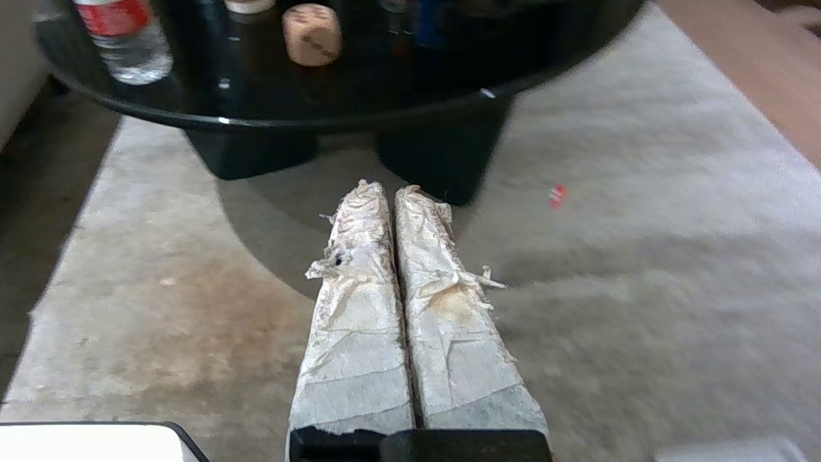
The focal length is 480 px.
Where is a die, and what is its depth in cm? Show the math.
Pixel: (313, 33)
Opposite edges: (308, 3), (317, 66)
Apparent size = sqrt((317 - 308)^2 + (66 - 3)^2) = 64 px
Actual size ≈ 6.9 cm
Distance = focal length * actual size / apparent size = 480 * 6.9 / 64 = 51.8 cm
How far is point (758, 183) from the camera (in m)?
0.93
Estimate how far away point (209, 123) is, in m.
0.49
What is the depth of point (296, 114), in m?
0.48
